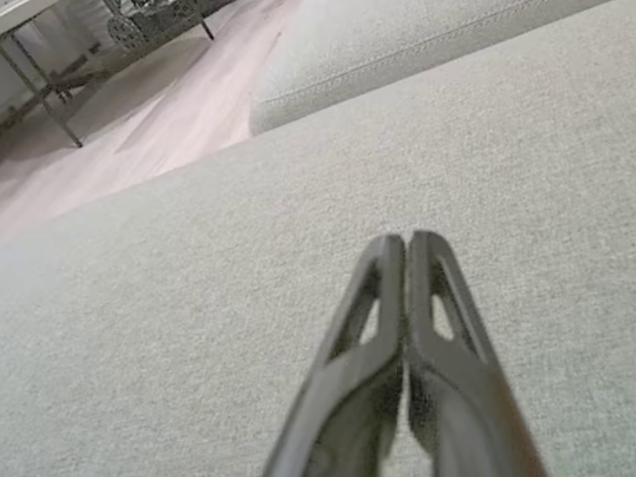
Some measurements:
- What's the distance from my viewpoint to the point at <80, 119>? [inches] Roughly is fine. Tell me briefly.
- Estimated at 107 inches.
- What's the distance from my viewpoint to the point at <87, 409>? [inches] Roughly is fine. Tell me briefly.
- Estimated at 14 inches.
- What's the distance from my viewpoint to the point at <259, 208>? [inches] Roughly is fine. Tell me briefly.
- Estimated at 16 inches.
